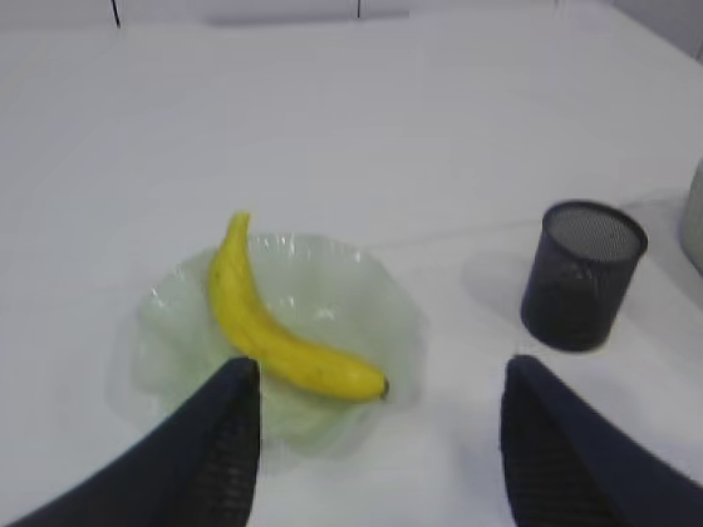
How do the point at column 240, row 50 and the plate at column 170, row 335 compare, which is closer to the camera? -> The plate at column 170, row 335.
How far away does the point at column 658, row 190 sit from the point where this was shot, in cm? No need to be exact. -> 73 cm.
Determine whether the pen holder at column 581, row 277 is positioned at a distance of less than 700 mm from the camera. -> Yes.
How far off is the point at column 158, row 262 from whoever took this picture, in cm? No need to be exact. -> 61 cm.
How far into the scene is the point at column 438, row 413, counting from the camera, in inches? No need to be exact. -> 19 in.
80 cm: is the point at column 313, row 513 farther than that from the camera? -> No.
